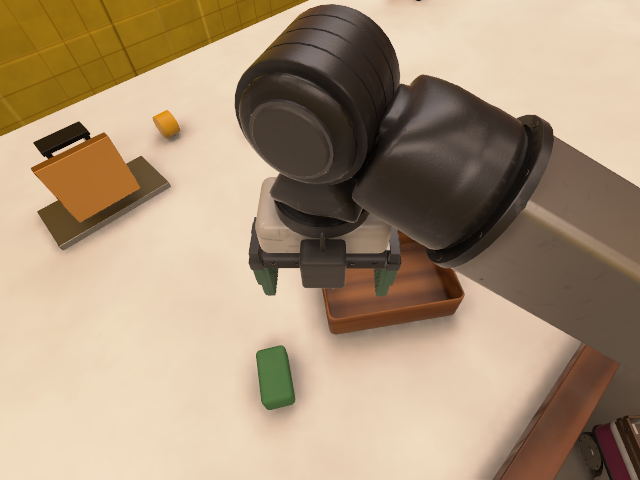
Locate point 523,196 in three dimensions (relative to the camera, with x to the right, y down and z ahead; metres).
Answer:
(0.088, -0.019, 0.156)

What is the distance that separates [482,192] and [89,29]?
9.041 ft

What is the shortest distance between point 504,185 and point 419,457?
0.393 metres

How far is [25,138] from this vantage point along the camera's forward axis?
85.1 cm

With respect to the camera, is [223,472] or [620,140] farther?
[620,140]

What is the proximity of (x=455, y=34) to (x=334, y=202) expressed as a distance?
108.3 centimetres

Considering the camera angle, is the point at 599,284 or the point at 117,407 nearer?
the point at 599,284

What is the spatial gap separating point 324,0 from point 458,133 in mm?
1326

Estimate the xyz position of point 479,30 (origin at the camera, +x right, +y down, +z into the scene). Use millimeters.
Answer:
(465, -611, 1053)

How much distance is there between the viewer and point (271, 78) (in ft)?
0.510

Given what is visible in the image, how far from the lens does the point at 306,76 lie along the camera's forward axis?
0.153 m

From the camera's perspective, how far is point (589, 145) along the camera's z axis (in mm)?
739

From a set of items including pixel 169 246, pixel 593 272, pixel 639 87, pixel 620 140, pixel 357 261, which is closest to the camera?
pixel 593 272

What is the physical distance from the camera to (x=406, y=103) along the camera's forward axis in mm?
175

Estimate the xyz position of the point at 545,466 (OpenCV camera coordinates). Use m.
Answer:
(0.246, 0.247, 0.394)

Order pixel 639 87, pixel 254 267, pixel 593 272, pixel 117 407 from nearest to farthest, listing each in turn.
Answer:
1. pixel 593 272
2. pixel 254 267
3. pixel 117 407
4. pixel 639 87

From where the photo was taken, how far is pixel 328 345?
51.8cm

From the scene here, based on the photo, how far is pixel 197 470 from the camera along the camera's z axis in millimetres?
434

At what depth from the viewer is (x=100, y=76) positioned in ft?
7.658

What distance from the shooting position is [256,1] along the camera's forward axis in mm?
2782

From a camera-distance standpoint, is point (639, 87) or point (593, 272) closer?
point (593, 272)

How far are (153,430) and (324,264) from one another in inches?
15.14

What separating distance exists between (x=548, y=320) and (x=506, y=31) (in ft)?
3.702
